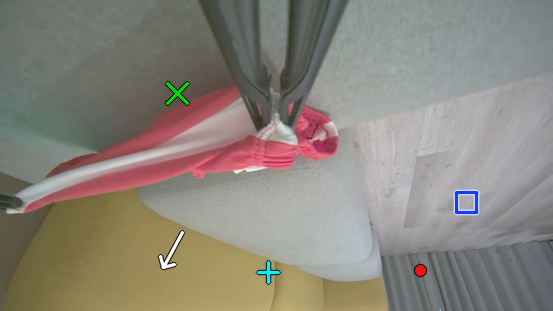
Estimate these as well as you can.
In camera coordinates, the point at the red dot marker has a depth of 2.59 metres.
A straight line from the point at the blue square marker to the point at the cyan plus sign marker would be 1.35 metres long.
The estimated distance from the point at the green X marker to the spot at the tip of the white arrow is 0.68 metres.
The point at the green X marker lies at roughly 0.20 metres from the camera.
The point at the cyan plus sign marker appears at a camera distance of 1.25 metres.
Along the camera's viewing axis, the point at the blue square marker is 1.33 metres out.
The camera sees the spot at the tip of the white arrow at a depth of 0.65 metres.
